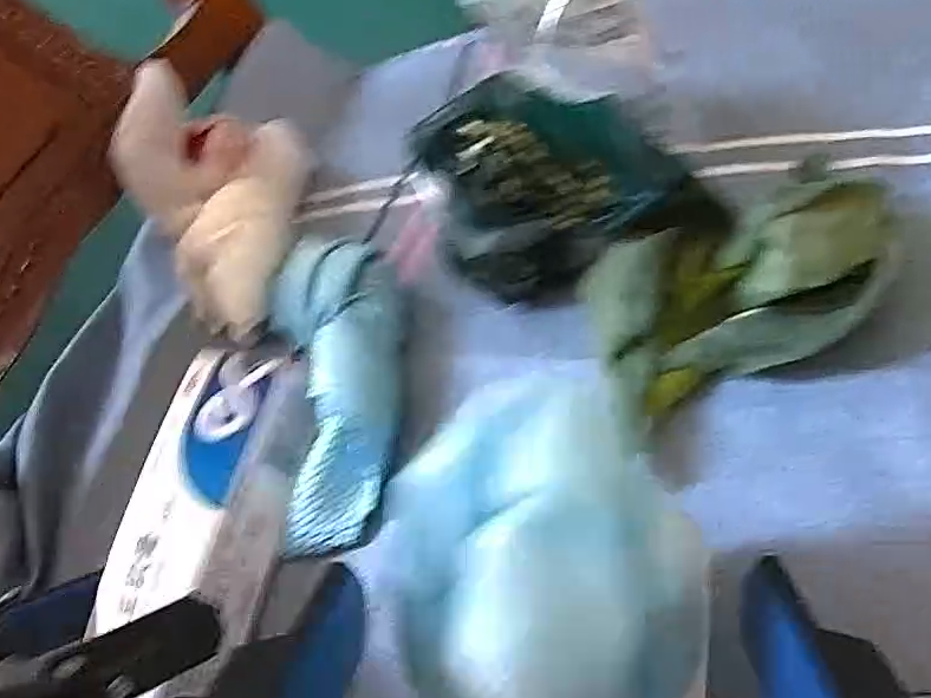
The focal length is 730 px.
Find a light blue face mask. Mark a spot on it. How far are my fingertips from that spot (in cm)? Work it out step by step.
Where the fingertips would meet: pixel (566, 589), depth ≈ 12.9 cm
Light blue face mask: pixel (546, 584), depth ≈ 10.5 cm
Forward = object depth − fingertip depth = 10.5 − 12.9 = -2.4 cm
Right of the fingertips ≈ -0.3 cm
Down from the fingertips ≈ -0.8 cm
Total distance = √(forward² + right² + down²) = √((-2.4)² + (-0.3)² + (-0.8)²) = 2.5 cm
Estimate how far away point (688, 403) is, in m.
0.186
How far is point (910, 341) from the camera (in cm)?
16.6
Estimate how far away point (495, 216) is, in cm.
20.4
